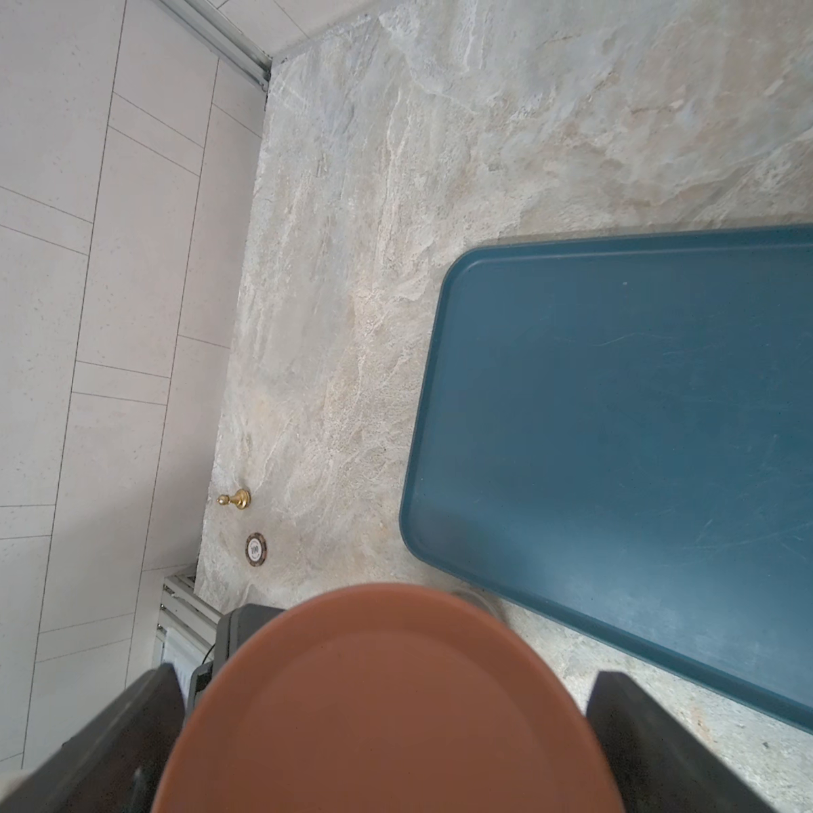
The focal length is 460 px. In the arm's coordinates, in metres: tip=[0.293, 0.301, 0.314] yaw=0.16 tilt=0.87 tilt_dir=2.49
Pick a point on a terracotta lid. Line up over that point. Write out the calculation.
Terracotta lid: at (382, 701)
Spot straight below the gripper: (384, 691)
Error right in the image ~ 0.010 m
Error up in the image ~ 0.005 m (as if seen from straight overhead; perspective puts the point's pixel below the landing spot)
Image right, in the arm's axes = (cos(yaw), sin(yaw)) = (cos(0.16), sin(0.16)) = (0.987, 0.159)
Image up, in the arm's axes = (-sin(yaw), cos(yaw)) = (-0.159, 0.987)
Move = error right * image right + error up * image up = 0.010 * (0.987, 0.159) + 0.005 * (-0.159, 0.987) = (0.009, 0.007) m
Target = tip + move = (0.293, 0.301) + (0.009, 0.007) = (0.302, 0.308) m
Length of the move = sqrt(0.009**2 + 0.007**2) = 0.011 m
Lined up already (within 0.02 m)? 0.011 < 0.02, so yes
